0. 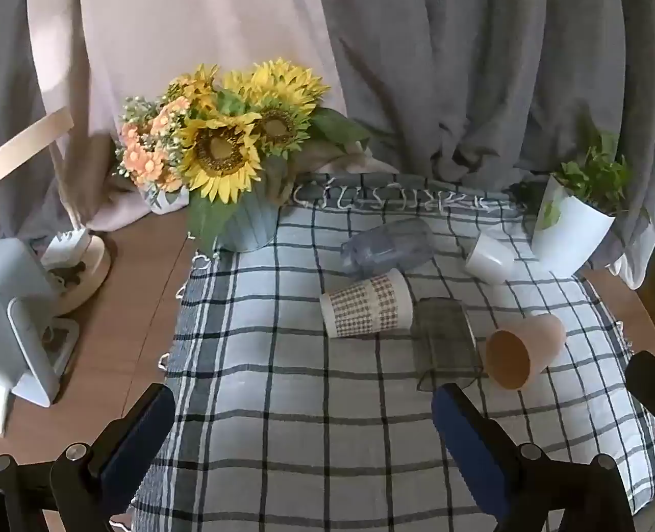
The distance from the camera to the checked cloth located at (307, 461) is 25 centimeters.
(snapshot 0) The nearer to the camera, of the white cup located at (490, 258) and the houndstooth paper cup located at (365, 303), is the houndstooth paper cup.
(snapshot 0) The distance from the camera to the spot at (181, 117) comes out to 26 centimeters.
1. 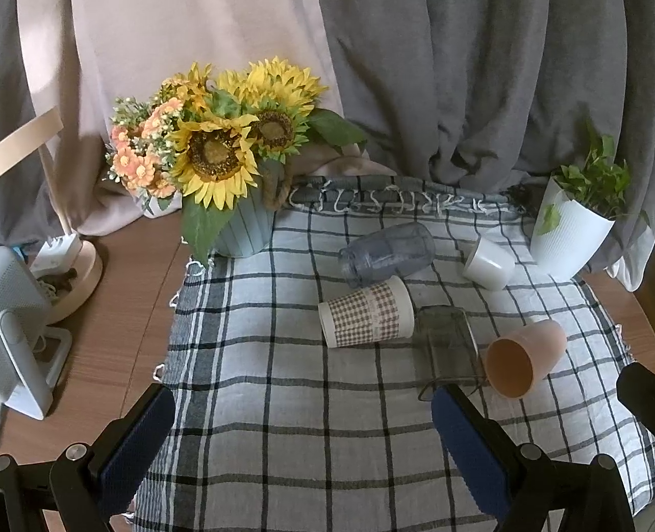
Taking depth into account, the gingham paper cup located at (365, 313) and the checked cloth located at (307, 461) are 16 centimeters apart.
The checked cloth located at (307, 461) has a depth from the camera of 25 centimeters.
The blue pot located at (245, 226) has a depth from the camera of 41 centimeters.
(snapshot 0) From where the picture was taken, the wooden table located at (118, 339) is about 35 centimeters away.
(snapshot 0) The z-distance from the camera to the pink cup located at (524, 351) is 29 centimeters.
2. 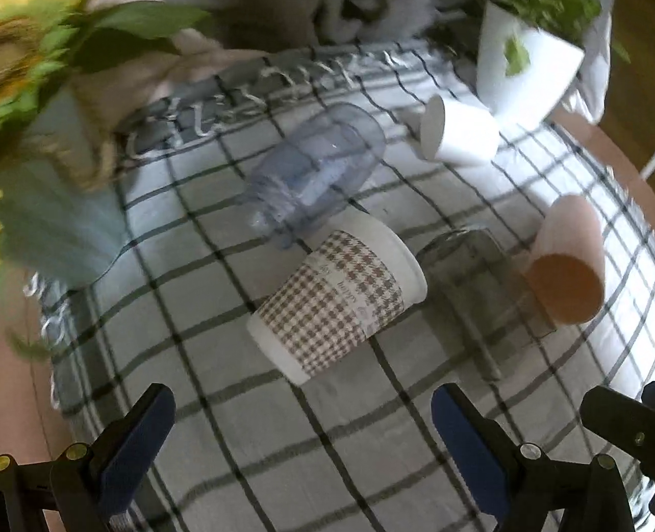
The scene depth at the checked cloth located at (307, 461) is 17 centimeters.
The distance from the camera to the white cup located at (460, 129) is 25 centimeters.
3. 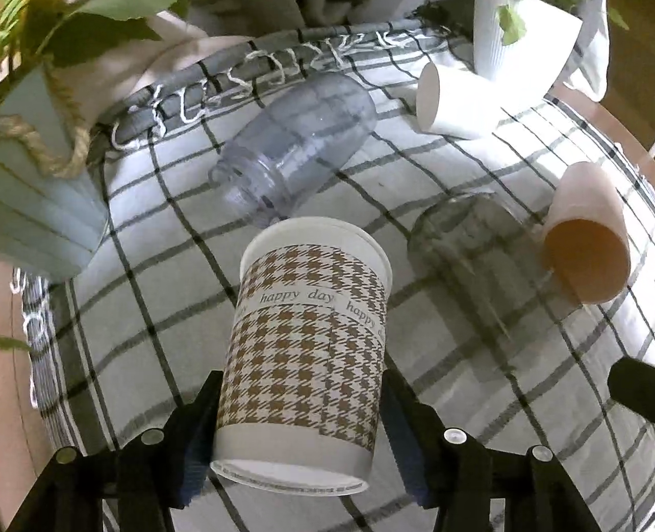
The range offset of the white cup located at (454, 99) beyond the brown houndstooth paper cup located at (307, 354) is 13 centimeters.
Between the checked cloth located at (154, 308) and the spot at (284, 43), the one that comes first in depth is the checked cloth located at (154, 308).
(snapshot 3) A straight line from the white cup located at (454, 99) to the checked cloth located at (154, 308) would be 28 centimeters long.
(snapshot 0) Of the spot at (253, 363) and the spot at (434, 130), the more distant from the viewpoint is the spot at (434, 130).
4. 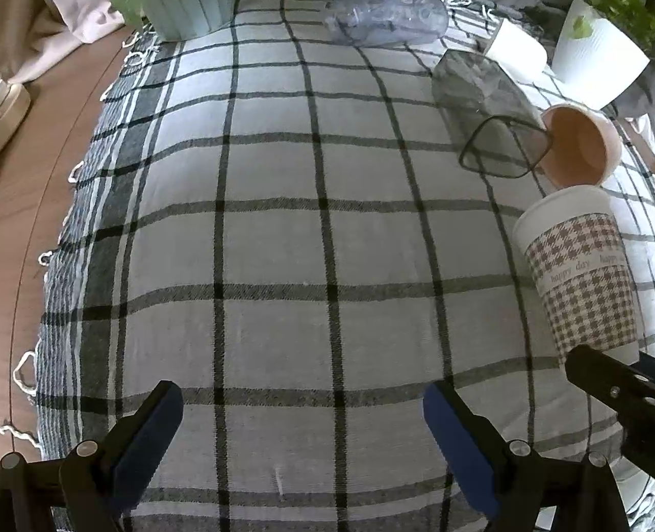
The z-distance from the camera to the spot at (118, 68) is 25 centimeters.
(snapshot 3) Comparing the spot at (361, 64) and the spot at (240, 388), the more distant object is the spot at (361, 64).
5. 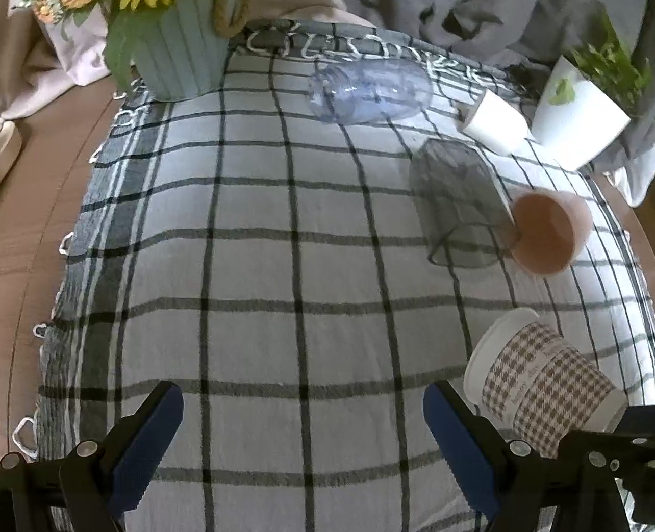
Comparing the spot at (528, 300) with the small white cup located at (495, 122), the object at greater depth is the small white cup located at (495, 122).
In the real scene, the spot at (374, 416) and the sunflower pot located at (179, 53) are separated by 36 centimeters, point to point.
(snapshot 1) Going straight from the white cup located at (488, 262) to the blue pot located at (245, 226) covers 34 centimeters.
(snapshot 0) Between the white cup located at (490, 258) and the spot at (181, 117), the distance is 42 centimeters.
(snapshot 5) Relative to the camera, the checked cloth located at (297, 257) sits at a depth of 22 centimeters.
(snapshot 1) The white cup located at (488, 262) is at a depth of 40 centimeters.
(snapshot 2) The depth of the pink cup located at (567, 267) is 18 centimeters.
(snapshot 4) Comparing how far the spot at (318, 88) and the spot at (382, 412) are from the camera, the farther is the spot at (318, 88).
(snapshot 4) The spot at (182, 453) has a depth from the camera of 12 centimeters.
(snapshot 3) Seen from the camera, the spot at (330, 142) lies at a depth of 20 centimeters.
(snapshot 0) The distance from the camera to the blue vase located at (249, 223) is 43 centimeters.
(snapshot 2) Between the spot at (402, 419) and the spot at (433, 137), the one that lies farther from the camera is the spot at (433, 137).
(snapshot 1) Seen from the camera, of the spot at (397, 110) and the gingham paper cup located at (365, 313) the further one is the spot at (397, 110).
